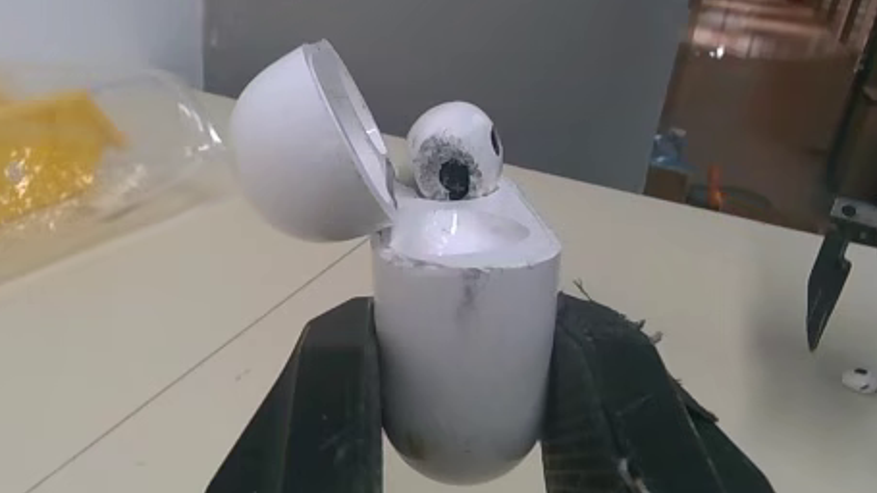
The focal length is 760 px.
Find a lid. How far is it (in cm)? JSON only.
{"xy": [311, 158], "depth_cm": 7.3}
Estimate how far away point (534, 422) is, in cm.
8.2
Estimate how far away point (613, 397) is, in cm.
7.0
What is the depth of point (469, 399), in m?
0.077
